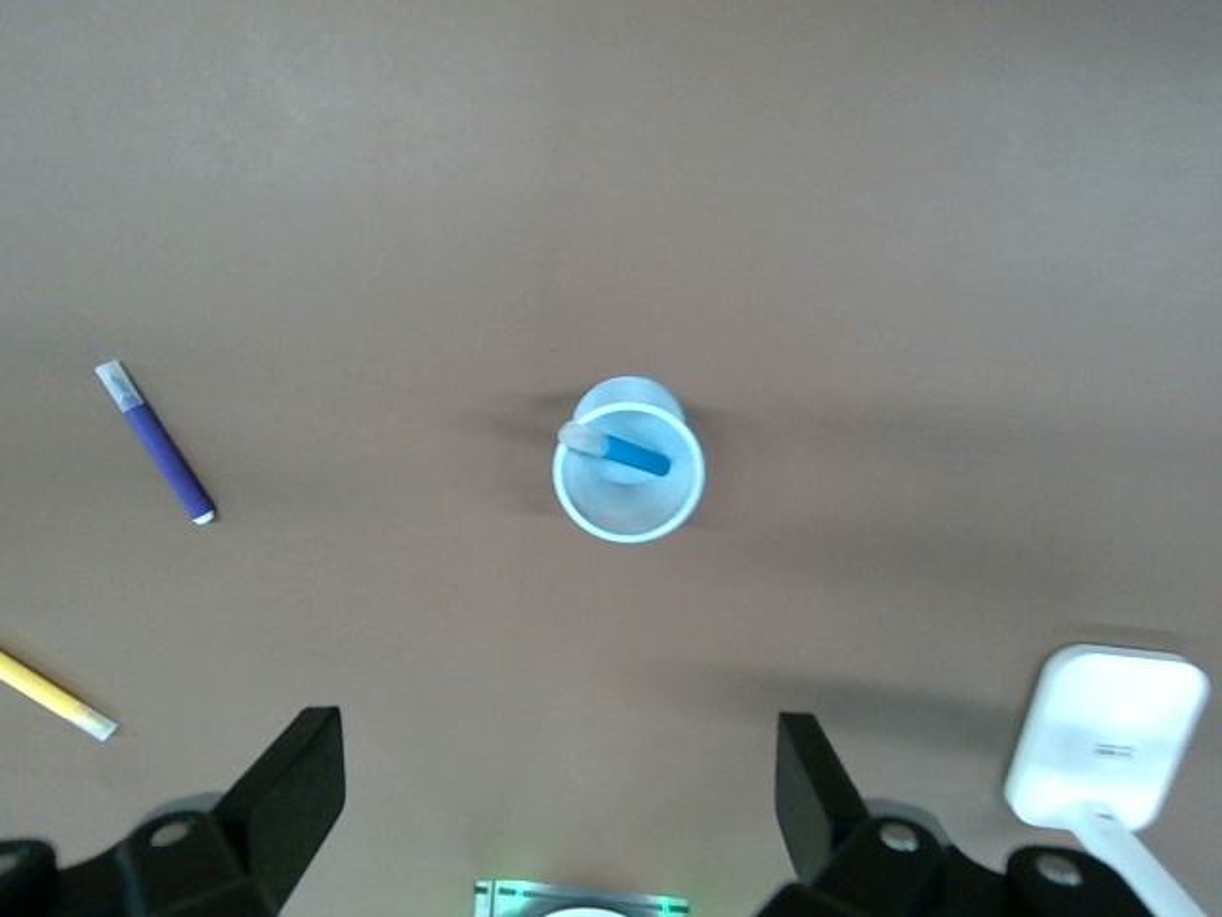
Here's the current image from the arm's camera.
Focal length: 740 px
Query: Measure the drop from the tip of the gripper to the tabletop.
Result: 385 mm.
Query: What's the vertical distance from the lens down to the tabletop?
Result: 523 mm.
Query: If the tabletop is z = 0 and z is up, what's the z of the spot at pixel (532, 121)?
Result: 0 mm.
